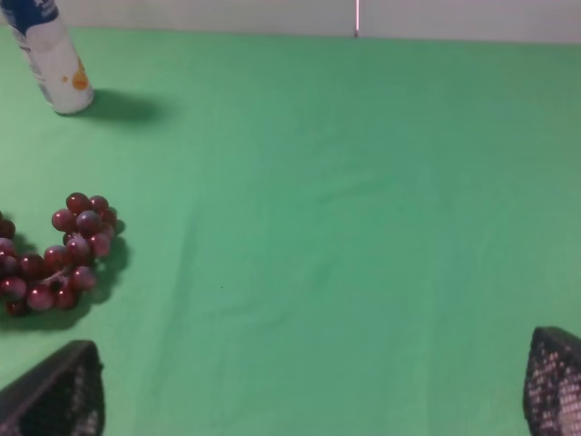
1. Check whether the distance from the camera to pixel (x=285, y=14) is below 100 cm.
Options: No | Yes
Yes
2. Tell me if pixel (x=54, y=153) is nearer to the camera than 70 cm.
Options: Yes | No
Yes
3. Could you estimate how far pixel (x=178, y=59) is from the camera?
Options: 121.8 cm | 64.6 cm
64.6 cm
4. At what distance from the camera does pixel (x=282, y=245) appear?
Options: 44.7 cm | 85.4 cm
44.7 cm
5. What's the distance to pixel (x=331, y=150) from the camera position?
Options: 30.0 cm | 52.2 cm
52.2 cm
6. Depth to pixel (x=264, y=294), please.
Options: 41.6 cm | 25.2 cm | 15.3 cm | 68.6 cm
41.6 cm
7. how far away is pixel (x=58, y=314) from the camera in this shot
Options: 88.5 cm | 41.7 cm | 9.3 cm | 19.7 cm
41.7 cm
